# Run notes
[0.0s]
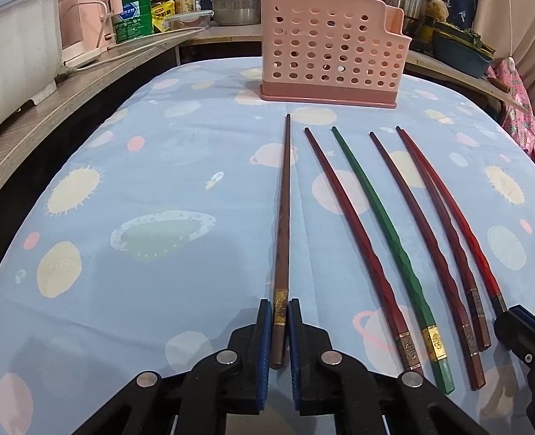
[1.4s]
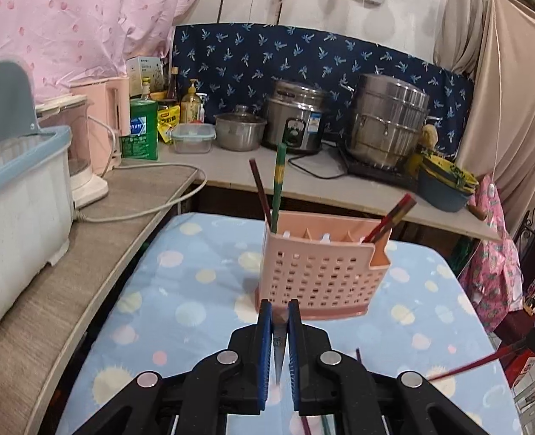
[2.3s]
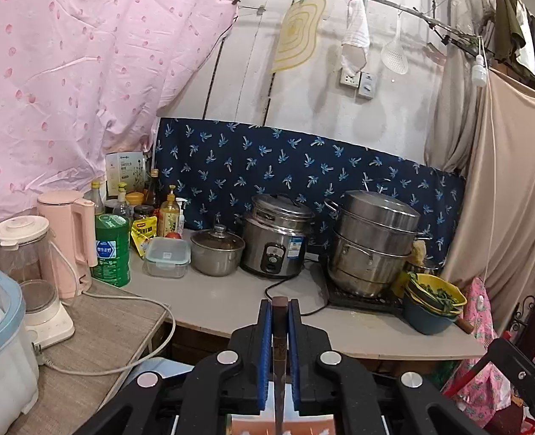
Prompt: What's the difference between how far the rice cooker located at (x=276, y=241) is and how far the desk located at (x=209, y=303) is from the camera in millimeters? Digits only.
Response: 160

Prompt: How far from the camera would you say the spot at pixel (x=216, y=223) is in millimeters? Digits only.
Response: 1197

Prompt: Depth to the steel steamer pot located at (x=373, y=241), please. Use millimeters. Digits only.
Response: 741

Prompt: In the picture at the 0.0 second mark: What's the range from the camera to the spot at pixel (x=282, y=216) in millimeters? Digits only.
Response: 168

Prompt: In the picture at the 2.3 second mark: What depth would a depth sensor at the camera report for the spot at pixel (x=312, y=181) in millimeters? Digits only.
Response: 1077

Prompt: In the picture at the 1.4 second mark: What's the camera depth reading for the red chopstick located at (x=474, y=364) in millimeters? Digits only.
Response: 288

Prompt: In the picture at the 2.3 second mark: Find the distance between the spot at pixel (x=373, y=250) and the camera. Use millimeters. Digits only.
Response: 738

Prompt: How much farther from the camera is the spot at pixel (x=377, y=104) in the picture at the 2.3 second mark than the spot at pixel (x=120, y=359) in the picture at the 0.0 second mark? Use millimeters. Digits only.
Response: 984

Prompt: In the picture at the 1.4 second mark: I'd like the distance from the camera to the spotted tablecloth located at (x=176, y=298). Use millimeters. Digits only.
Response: 375

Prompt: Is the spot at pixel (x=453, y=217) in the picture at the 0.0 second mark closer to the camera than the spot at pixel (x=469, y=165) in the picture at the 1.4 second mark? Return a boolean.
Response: True

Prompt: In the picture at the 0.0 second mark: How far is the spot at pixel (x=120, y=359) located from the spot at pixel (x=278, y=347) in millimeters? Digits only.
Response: 83

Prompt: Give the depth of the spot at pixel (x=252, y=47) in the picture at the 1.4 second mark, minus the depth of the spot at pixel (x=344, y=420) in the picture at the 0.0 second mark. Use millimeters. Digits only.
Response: 938

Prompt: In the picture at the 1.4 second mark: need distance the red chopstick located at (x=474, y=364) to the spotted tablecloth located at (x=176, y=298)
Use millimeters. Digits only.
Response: 519

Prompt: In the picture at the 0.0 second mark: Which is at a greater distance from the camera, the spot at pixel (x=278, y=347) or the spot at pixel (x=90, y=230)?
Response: spot at pixel (x=90, y=230)

